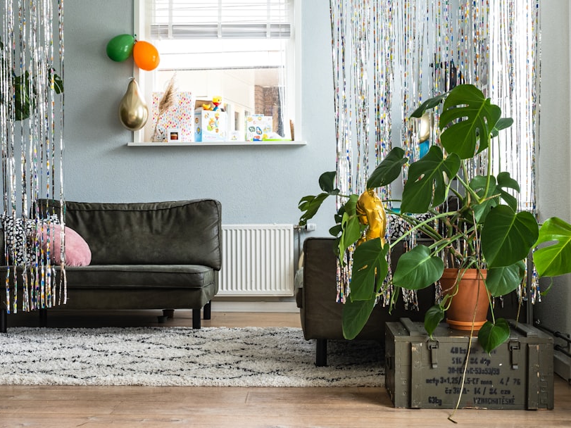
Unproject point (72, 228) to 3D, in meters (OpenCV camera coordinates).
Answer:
(-1.31, 0.09, 3.77)

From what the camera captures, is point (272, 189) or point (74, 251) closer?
point (74, 251)

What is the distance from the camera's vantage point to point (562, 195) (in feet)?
7.85

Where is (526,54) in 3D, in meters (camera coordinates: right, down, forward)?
(0.92, -0.61, 2.43)

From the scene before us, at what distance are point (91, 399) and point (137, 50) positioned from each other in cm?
266

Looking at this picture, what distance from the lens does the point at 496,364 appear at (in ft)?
6.34

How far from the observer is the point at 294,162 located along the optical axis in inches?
163

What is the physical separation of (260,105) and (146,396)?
2.60 metres

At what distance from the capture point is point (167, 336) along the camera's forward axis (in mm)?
3067

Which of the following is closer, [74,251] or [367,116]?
[367,116]

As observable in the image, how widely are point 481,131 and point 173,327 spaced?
2195mm

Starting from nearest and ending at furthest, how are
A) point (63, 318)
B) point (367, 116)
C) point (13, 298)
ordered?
point (367, 116) → point (13, 298) → point (63, 318)

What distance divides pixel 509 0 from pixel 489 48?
267 millimetres

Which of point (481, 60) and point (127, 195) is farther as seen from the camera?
point (127, 195)

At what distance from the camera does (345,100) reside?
2.16 m

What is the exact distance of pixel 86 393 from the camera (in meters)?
2.07

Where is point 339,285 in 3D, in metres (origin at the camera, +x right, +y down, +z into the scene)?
(0.19, 0.26, 2.26)

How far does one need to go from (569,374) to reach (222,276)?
2.28m

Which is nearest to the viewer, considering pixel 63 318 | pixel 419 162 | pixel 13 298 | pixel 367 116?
pixel 419 162

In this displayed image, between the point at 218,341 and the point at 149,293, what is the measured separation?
0.46 m

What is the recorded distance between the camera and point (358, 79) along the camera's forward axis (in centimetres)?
213

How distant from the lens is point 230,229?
13.3 feet

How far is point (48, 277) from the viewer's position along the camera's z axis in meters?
2.32
